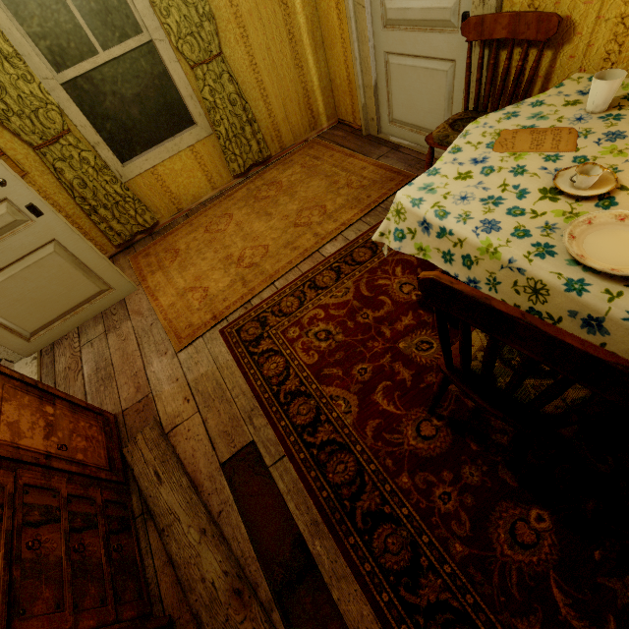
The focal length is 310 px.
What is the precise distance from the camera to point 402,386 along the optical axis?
1820 millimetres

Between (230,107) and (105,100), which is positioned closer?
(105,100)

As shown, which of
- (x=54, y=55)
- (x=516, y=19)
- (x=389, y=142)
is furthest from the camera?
(x=389, y=142)

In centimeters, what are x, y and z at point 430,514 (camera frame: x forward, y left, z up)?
(144, -53, -92)

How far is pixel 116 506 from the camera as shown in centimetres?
174

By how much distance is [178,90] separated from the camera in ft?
9.95

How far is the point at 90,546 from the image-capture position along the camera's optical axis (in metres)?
1.45

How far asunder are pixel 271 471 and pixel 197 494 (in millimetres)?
431

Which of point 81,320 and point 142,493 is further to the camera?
point 81,320

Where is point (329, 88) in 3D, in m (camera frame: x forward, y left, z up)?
(3.72, -0.18, 2.67)

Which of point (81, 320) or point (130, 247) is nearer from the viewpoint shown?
point (81, 320)

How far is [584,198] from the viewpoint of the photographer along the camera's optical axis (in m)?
1.17

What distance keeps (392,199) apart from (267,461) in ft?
7.79

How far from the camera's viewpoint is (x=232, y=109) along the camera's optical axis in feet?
10.5

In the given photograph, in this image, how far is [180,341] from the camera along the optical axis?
2480 mm

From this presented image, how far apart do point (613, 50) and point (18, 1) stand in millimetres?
3835

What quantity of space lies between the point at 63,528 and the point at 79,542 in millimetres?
119

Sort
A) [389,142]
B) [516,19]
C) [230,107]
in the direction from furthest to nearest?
[389,142] > [230,107] > [516,19]

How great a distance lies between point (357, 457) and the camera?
5.46 feet

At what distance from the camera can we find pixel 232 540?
62.9 inches

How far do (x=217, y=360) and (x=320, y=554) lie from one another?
136cm

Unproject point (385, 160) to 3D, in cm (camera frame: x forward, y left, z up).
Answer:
(325, -74, 159)

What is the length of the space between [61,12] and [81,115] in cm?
67
